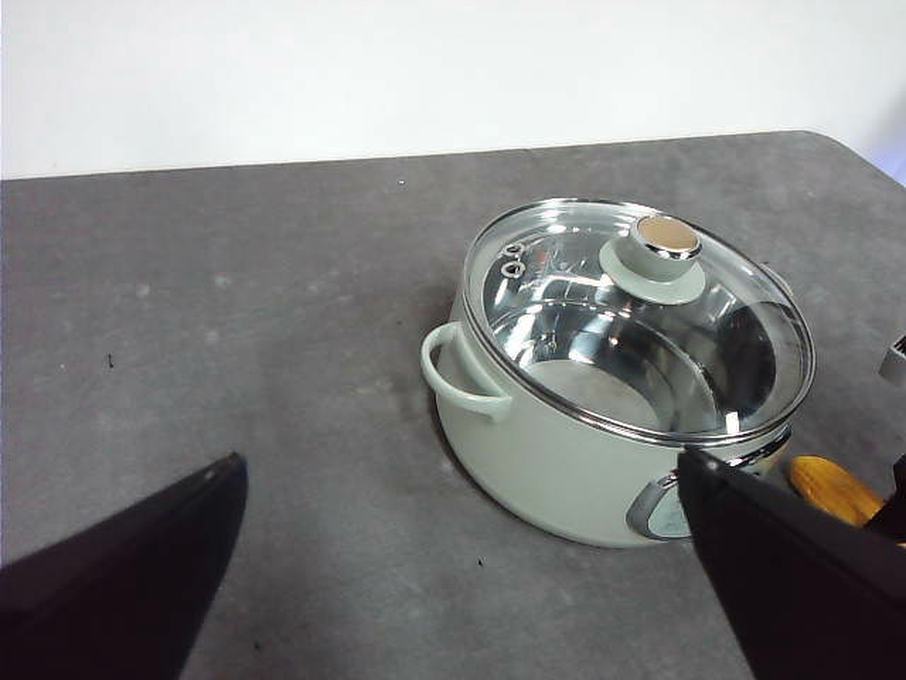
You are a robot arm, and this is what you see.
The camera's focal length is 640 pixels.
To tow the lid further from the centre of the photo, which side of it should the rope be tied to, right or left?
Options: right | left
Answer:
right
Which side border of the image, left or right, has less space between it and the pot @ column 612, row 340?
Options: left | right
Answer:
right
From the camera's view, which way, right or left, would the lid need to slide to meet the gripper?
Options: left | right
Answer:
left
